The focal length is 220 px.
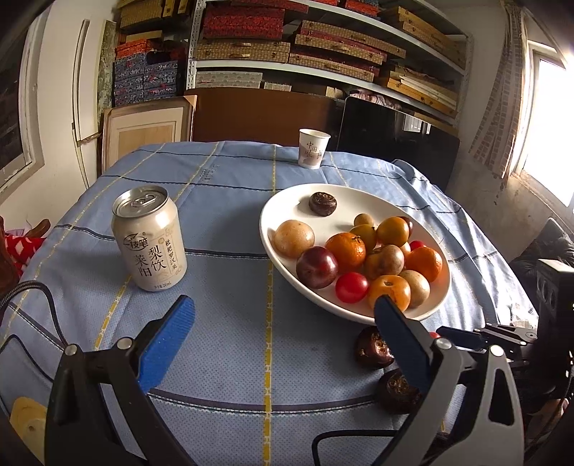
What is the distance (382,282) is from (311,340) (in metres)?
0.084

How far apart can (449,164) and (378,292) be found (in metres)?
1.677

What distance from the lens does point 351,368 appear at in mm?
161

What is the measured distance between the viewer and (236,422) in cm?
11.5

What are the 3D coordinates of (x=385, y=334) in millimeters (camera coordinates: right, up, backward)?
(50, -48, -92)

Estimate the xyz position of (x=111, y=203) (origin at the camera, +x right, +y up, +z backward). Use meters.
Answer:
(-0.289, 0.055, -0.283)

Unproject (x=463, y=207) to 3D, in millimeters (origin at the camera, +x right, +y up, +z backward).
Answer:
(1360, 223, -1249)

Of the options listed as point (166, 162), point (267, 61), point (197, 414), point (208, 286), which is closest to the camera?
point (197, 414)

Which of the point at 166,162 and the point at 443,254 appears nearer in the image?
the point at 443,254

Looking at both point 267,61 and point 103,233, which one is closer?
point 103,233

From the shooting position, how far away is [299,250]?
0.762ft

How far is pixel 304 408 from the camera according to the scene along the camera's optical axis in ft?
0.432

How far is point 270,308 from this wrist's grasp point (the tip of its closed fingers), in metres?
0.080

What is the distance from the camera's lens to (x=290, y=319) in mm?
196

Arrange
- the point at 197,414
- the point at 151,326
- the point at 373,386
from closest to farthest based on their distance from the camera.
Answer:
the point at 151,326 → the point at 197,414 → the point at 373,386

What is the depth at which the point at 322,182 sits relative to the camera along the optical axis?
0.449 meters

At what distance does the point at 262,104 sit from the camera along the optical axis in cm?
110.0

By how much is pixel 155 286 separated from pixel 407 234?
10.86 inches

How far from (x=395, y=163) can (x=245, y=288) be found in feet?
2.316

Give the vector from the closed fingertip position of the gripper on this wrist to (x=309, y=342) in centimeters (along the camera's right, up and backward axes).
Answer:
(2.3, -6.0, -4.9)

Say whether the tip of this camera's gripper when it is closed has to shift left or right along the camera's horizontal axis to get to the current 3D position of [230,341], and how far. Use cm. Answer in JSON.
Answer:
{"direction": "left", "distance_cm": 4.6}

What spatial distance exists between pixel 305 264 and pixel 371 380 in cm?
12.5

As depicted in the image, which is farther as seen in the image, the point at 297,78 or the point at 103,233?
the point at 297,78

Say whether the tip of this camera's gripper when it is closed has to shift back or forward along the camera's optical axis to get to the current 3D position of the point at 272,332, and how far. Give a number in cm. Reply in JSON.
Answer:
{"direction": "forward", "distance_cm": 5.3}

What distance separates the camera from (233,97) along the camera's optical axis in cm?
106.3

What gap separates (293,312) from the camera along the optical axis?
20.2 centimetres

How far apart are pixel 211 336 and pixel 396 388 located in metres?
0.163
